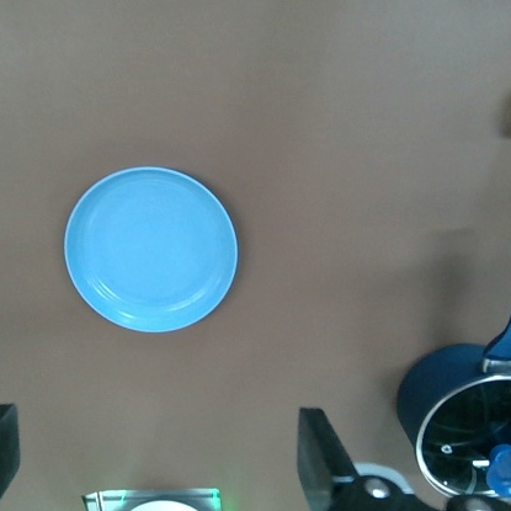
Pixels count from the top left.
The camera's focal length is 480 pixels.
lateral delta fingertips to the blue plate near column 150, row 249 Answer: left by 3.6 cm
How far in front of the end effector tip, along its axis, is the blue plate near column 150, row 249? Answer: 40.3 cm
